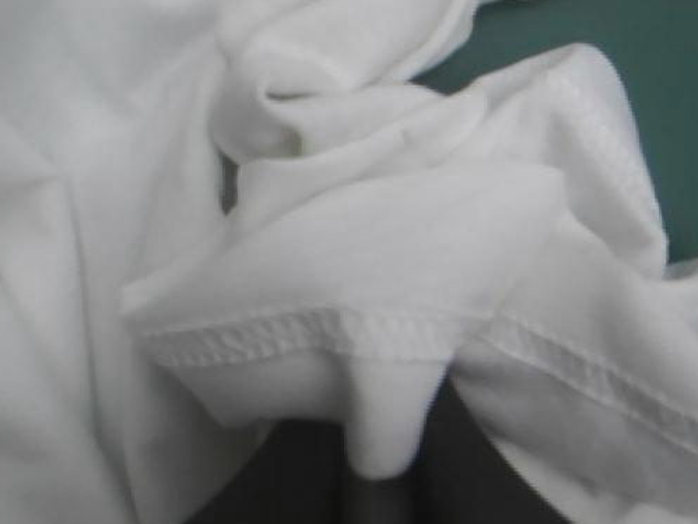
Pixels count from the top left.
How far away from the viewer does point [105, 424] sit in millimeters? 130 millimetres
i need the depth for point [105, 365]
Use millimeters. 131 millimetres
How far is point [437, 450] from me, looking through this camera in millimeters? 90 millimetres
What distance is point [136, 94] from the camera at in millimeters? 135 millimetres
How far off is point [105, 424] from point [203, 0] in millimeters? 83 millimetres
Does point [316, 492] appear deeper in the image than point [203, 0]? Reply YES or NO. NO
